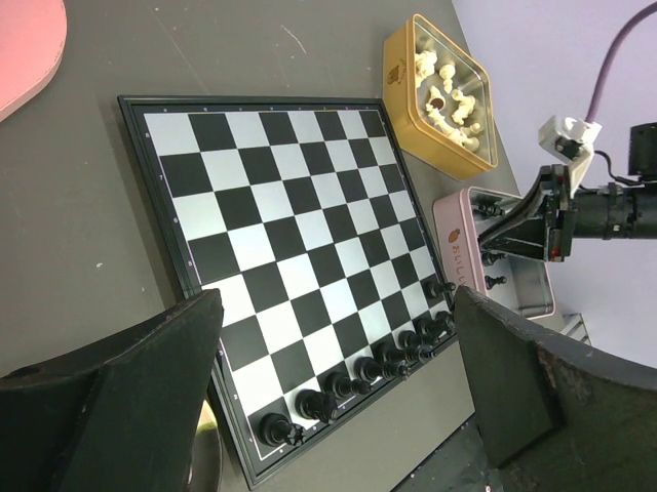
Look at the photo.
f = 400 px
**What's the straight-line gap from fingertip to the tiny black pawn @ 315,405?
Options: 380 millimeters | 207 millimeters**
207 millimeters

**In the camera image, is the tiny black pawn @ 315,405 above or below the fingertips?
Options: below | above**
below

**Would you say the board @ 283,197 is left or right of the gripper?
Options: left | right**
left

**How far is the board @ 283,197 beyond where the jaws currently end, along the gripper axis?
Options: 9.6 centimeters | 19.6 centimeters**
19.6 centimeters

